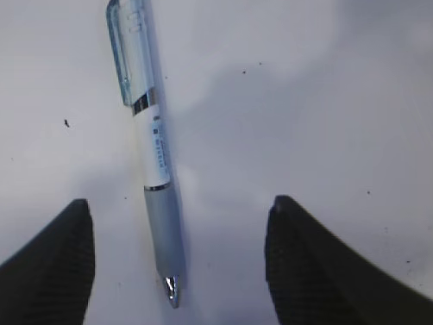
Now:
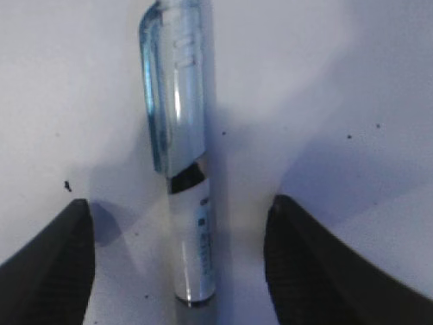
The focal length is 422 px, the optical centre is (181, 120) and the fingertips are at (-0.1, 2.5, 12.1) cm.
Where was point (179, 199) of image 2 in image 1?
[139, 117]
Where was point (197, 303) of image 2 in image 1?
[158, 187]
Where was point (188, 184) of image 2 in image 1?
[144, 106]
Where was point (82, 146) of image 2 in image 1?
[71, 93]
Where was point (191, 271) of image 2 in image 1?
[151, 165]
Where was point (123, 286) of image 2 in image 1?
[108, 190]
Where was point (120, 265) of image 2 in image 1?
[106, 175]
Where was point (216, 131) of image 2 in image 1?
[160, 75]
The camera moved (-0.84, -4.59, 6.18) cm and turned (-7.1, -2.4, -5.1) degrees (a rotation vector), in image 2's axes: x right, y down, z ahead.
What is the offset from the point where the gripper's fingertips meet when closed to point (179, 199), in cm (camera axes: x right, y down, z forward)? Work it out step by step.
In image 1: (139, 117)
Lens distortion: small
Corrected for the turn = (139, 117) rotated by (7.1, 2.4, 5.1) degrees = (159, 62)
Disparity in y = 62 − 199 = -137 px
Pixels from centre = 62 − 120 = -58 px
Depth = (focal length × move down − pixels from centre × move ahead) ÷ disparity = (422 × (-4.59) − (-58) × 6.18) ÷ (-137) = (-1936.98 − (-358.44)) ÷ (-137) = -1578.54 ÷ (-137) = 11.5 cm
Right of the camera = (x − centre x) × depth ÷ focal length = (179 − 181) × 11.5 ÷ 422 = -0.1 cm
Down from the camera = (y − centre y) × depth ÷ focal length = (199 − 120) × 11.5 ÷ 422 = 2.2 cm
From the fingertips = (right, down, depth) − fingertips = (-0.1, 2.2, 11.5) − (-0.1, 2.5, 12.1) = (0.0, -0.3, -0.6) cm
Between the fingers? yes
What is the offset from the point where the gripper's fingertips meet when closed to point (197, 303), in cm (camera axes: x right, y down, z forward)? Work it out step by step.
In image 1: (158, 187)
Lens distortion: small
Corrected for the turn = (158, 187) rotated by (7.1, 2.4, 5.1) degrees = (172, 133)
Disparity in y = 133 − 303 = -170 px
Pixels from centre = 133 − 120 = 13 px
Depth = (focal length × move down − pixels from centre × move ahead) ÷ disparity = (422 × (-4.59) − 13 × 6.18) ÷ (-170) = (-1936.98 − 80.34) ÷ (-170) = -2017.32 ÷ (-170) = 11.9 cm
Right of the camera = (x − centre x) × depth ÷ focal length = (197 − 181) × 11.9 ÷ 422 = 0.5 cm
Down from the camera = (y − centre y) × depth ÷ focal length = (303 − 120) × 11.9 ÷ 422 = 5.2 cm
From the fingertips = (right, down, depth) − fingertips = (0.5, 5.2, 11.9) − (-0.1, 2.5, 12.1) = (0.6, 2.7, -0.2) cm
Between the fingers? no
